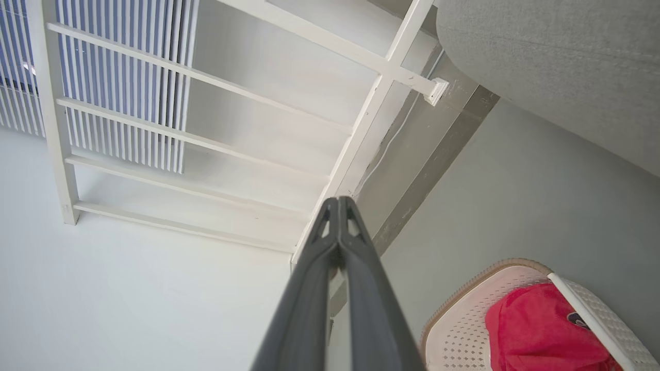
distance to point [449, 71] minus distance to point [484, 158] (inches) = 4
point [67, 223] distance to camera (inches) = 34
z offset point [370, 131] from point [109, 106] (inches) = 11
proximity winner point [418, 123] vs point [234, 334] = point [418, 123]
